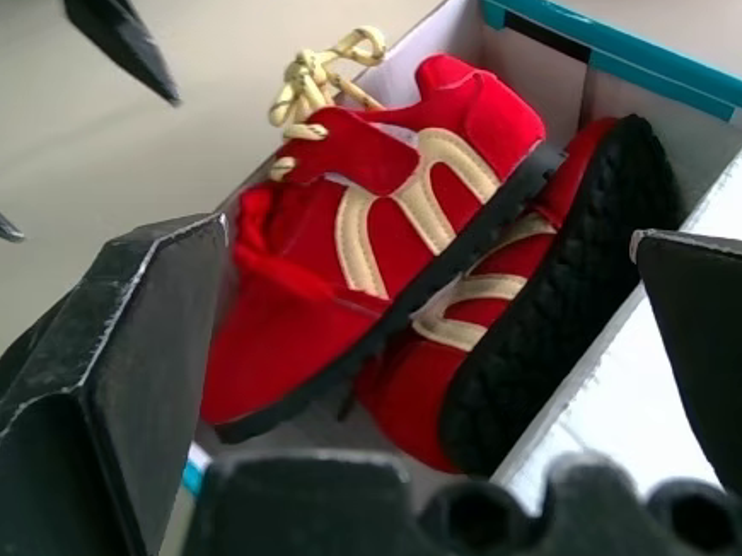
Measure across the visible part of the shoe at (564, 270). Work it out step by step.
True size ≈ 14.5 cm
Edge pixels: (401, 449), (666, 160)
Size in the image = √((666 - 401)² + (449 - 160)²) = 392 px
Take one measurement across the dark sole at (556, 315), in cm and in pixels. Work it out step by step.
True size ≈ 13.7 cm
Edge pixels: (462, 467), (660, 149)
Size in the image = √((660 - 462)² + (467 - 149)²) = 375 px
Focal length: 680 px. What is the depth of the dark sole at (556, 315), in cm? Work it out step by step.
Depth = focal length · true size / size in the image = 680 · 13.7 / 375 = 24.8 cm
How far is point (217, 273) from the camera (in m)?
0.10
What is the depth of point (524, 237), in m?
0.25
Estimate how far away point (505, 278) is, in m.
0.24
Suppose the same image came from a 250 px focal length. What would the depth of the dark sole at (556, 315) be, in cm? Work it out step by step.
Depth = focal length · true size / size in the image = 250 · 13.7 / 375 = 9.1 cm
